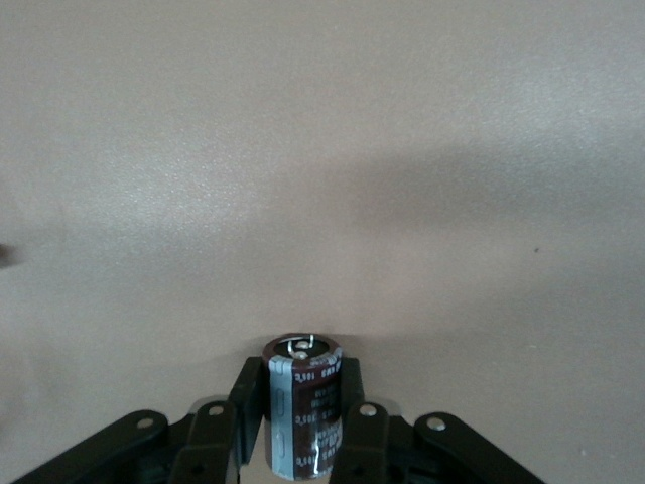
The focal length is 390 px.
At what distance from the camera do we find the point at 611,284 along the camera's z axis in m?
0.154

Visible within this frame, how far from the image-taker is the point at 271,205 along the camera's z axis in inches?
6.24

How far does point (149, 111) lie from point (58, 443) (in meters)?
0.158

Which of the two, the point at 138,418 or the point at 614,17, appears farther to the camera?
the point at 614,17

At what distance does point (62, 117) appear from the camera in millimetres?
159

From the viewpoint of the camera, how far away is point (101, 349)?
173 mm

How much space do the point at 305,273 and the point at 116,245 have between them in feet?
0.269

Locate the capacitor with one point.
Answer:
(302,402)

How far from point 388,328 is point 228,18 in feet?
0.453

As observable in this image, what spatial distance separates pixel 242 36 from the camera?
0.150 m

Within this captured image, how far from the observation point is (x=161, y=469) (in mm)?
106

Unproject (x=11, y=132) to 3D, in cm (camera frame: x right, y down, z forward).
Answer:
(-13.1, -4.7, 16.2)

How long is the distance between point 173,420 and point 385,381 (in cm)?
9.7

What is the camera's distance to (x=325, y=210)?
0.516 ft

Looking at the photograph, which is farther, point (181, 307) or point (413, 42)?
point (181, 307)

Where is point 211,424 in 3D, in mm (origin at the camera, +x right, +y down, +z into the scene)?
(-33, 51, 111)

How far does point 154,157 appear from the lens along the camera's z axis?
0.159 meters
